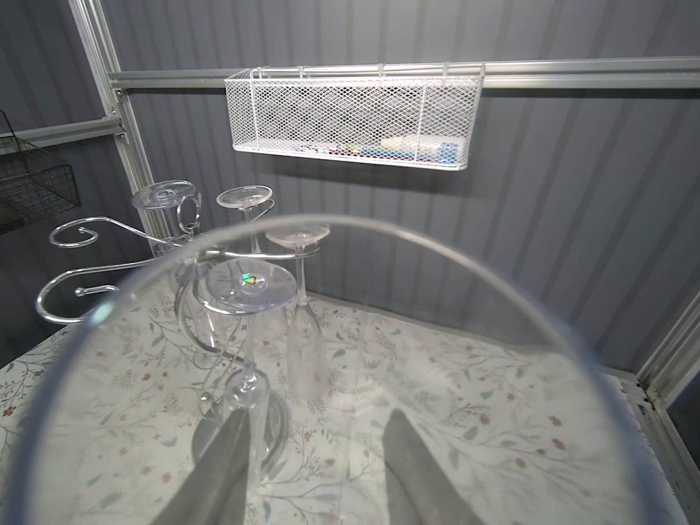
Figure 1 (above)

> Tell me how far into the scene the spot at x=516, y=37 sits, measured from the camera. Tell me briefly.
Somewhere near 43.1 cm.
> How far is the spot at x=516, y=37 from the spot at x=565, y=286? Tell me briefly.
roughly 40.0 cm
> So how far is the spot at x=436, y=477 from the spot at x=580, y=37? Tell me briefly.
roughly 55.0 cm
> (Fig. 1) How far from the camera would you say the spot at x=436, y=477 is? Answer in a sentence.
I'd estimate 7.0 cm.
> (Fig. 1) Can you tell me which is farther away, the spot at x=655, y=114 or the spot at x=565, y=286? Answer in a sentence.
The spot at x=565, y=286 is the more distant one.
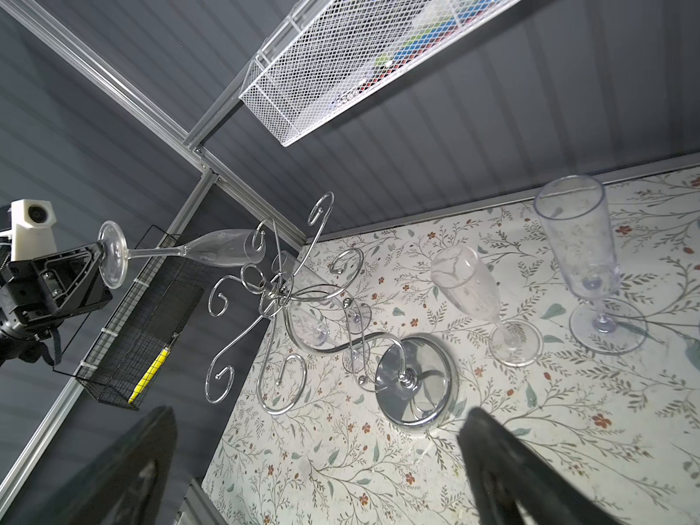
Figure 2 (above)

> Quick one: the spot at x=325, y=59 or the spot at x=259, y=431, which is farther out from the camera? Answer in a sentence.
It would be the spot at x=259, y=431.
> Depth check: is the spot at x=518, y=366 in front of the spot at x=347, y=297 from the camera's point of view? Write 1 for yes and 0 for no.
1
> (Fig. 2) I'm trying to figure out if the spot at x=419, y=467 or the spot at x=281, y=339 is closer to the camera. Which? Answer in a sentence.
Pretty sure it's the spot at x=419, y=467.
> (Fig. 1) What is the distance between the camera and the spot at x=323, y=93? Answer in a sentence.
That's 44.7 cm.
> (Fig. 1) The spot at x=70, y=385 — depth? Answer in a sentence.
It's roughly 11.2 cm from the lens.
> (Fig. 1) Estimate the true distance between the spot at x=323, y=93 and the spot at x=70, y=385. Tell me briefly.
Looks like 45.2 cm.
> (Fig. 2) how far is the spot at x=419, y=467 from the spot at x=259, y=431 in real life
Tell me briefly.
41.7 cm or so.
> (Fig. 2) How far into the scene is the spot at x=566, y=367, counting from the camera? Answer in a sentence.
The depth is 41.7 cm.
